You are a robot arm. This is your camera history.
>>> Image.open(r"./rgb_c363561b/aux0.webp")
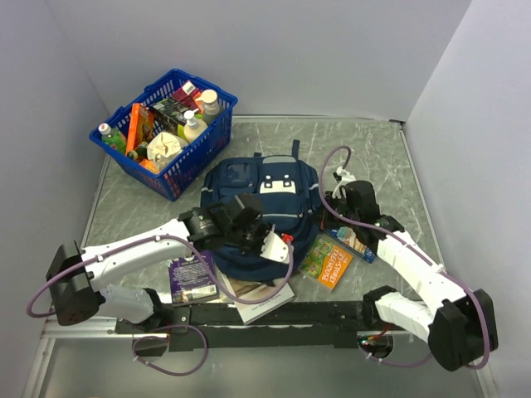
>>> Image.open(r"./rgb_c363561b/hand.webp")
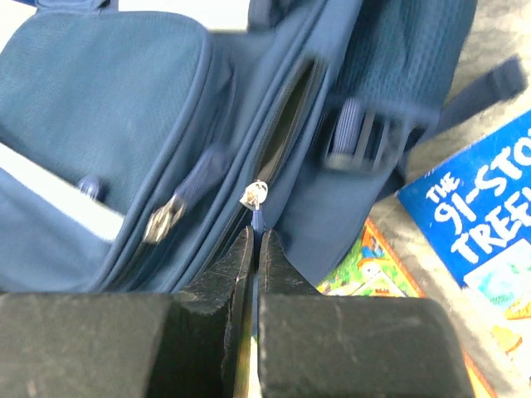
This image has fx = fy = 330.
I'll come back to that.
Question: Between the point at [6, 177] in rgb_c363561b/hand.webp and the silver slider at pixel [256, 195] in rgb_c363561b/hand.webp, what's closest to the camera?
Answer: the silver slider at pixel [256, 195] in rgb_c363561b/hand.webp

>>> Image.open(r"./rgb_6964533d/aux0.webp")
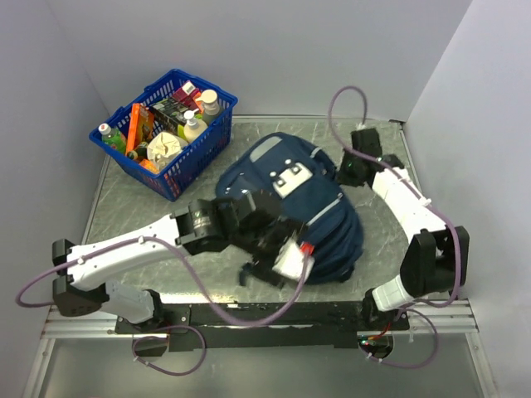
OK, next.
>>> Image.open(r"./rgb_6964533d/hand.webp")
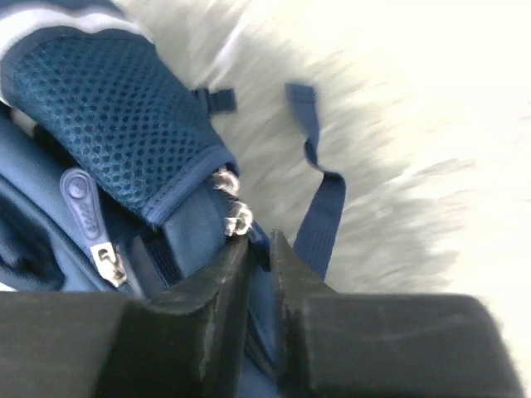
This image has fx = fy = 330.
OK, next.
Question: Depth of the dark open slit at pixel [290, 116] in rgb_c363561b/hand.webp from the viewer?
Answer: 142 mm

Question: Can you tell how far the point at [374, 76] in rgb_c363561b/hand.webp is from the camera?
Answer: 152 mm

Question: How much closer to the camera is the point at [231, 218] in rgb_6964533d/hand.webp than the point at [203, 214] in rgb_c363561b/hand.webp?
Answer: 28 mm

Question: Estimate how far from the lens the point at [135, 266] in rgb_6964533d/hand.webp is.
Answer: 129 mm

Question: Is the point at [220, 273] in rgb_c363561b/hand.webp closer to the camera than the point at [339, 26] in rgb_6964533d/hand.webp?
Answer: yep

